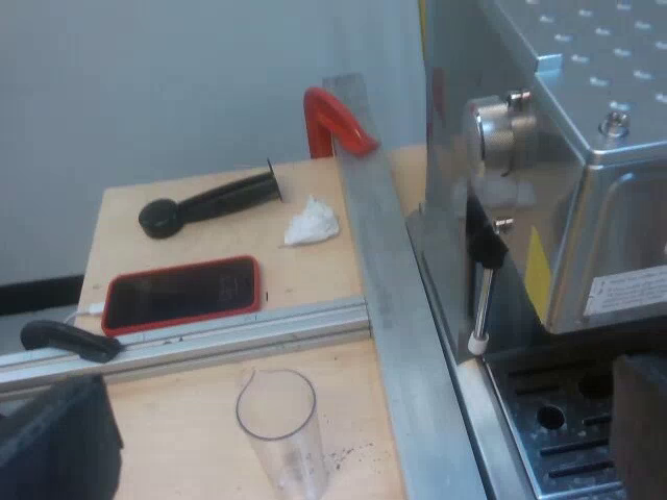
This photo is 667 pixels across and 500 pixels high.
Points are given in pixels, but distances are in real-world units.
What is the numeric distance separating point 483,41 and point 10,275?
4.637 feet

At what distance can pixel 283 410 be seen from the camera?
0.442m

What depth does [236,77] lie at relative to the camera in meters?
1.153

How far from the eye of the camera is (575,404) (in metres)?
0.450

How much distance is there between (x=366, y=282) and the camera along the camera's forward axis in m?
0.556

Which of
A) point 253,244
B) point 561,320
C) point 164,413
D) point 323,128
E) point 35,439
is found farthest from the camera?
point 323,128

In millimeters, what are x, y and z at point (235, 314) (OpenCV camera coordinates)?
(-99, 45, 587)

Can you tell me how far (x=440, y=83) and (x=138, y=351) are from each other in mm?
338

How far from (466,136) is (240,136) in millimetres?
984

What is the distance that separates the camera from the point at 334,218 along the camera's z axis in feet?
2.185

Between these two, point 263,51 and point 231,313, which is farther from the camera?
point 263,51

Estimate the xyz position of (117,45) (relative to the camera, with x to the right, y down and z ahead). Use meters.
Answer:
(-0.385, -0.379, 1.093)

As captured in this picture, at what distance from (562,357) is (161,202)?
17.69 inches

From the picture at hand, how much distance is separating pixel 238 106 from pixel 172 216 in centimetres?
56.7

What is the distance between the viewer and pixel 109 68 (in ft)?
3.676

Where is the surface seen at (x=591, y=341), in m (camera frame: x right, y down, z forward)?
(0.190, 0.057, 0.484)

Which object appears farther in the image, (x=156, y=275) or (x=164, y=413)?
(x=156, y=275)

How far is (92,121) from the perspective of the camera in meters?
1.189

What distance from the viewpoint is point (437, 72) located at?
0.423 metres

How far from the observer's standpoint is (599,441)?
430 mm

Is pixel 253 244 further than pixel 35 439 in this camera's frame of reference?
Yes

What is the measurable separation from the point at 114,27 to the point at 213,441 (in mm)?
824

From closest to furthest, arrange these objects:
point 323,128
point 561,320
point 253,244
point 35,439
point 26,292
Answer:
point 35,439
point 561,320
point 253,244
point 323,128
point 26,292
